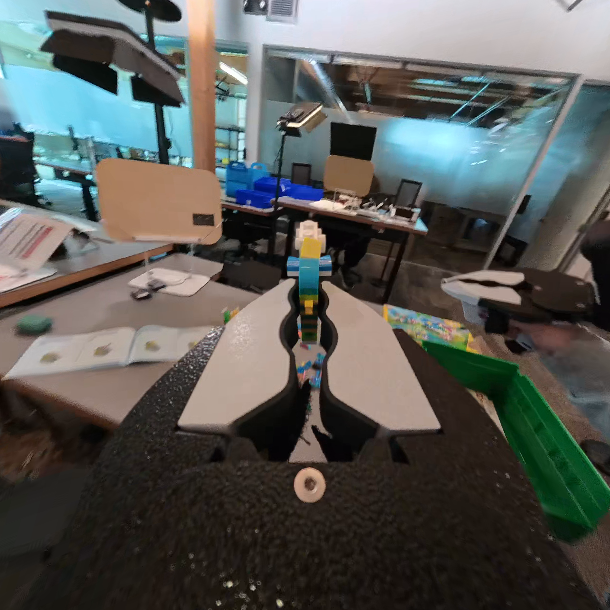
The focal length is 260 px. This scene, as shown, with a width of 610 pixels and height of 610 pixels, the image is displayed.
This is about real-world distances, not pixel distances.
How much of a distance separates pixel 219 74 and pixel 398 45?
8.429ft

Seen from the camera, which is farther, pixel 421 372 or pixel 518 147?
pixel 518 147

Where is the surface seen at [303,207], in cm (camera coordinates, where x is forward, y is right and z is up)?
(200.2, -1.1, 74.6)

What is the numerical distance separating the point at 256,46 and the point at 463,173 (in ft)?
10.580

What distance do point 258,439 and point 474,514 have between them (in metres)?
0.048

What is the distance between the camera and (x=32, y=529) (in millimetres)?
341

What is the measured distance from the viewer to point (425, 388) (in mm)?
73

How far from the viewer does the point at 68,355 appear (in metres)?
0.575

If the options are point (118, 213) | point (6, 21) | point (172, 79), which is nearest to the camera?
point (118, 213)

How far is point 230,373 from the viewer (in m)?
0.077

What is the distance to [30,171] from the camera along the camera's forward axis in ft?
8.055

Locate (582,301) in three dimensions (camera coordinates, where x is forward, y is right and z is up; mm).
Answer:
(288, 306, 4)

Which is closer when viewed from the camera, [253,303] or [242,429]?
[242,429]

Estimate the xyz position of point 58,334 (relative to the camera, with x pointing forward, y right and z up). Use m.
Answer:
(0.629, -0.590, -0.072)

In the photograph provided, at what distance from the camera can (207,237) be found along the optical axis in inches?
35.81

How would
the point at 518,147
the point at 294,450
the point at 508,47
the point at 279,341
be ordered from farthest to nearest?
the point at 518,147 → the point at 508,47 → the point at 294,450 → the point at 279,341

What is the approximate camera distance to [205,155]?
2931mm

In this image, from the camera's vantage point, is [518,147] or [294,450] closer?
[294,450]

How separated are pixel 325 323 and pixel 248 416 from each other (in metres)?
0.045

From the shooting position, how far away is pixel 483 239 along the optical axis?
149.64 inches

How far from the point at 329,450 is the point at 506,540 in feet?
1.611

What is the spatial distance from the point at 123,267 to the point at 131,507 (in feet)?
3.794

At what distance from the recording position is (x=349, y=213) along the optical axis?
6.575 feet
